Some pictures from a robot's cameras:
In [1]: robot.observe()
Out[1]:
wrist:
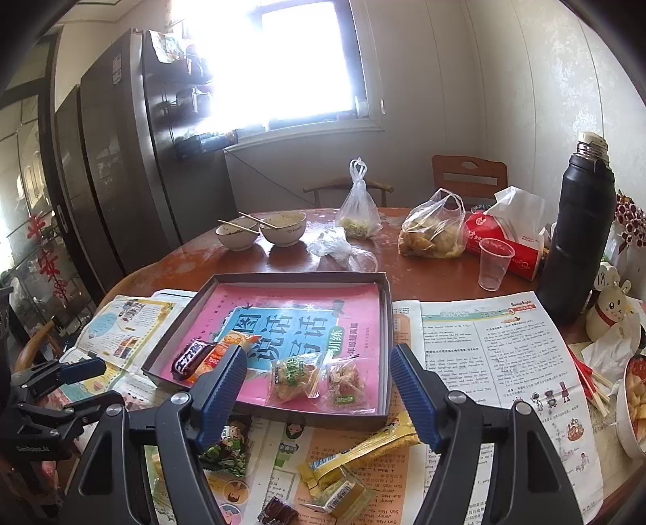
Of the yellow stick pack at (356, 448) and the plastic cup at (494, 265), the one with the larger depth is the plastic cup.
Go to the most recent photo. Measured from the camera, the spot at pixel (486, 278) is 35.7 centimetres away.
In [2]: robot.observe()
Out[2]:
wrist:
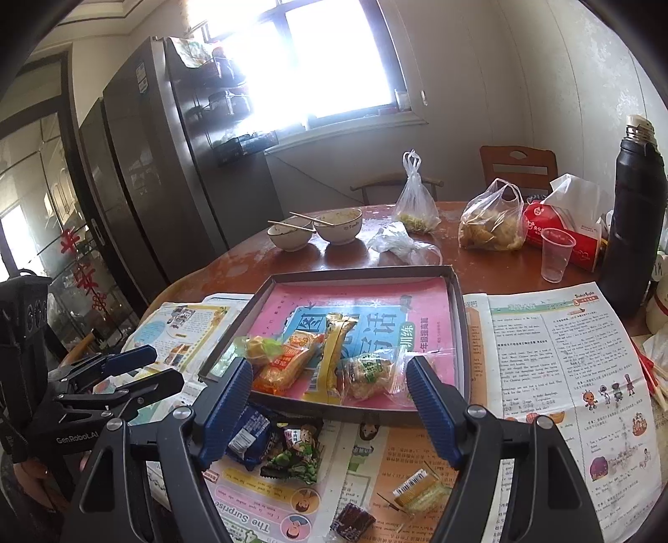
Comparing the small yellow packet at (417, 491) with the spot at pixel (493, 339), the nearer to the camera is the small yellow packet at (417, 491).
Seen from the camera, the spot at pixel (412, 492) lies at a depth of 14.4 centimetres.
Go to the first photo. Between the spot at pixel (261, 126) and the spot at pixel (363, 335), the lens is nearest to the spot at pixel (363, 335).
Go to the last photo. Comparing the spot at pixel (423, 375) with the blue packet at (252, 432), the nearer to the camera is the spot at pixel (423, 375).
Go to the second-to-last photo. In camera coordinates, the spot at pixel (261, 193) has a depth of 139.3 centimetres.
